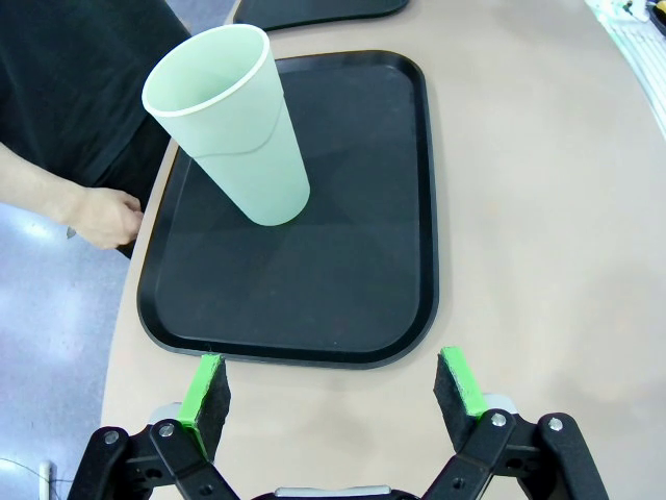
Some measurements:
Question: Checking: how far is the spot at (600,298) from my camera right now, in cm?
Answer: The depth is 26.0 centimetres.

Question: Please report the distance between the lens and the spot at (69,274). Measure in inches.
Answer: Estimated at 60.1 inches.

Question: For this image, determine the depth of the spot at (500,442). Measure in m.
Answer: Maybe 0.079 metres.

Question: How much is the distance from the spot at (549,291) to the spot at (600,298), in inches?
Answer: About 2.0 inches apart.

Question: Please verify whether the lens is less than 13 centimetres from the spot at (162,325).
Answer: No.

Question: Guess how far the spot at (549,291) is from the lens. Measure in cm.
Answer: I'd estimate 27.2 centimetres.

